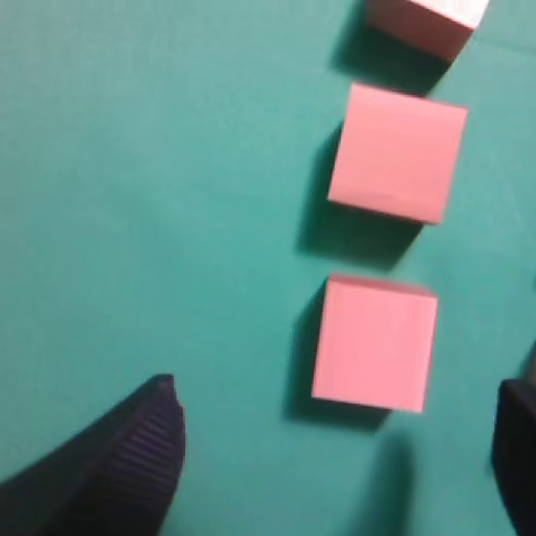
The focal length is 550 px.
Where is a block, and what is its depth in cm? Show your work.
Pixel: (397, 157)
Endpoints: (384, 212), (410, 97)
Apparent span = √((410 - 384)² + (212 - 97)²) = 118 px
Physical span ≈ 3.1 cm
Distance from the camera = focal length · physical span / apparent span = 550 · 3.1 / 118 = 14.4 cm
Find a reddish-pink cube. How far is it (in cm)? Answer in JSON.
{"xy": [437, 27], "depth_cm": 15.0}
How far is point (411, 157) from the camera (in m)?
0.15
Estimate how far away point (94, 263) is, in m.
0.17
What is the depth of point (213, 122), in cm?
17.3
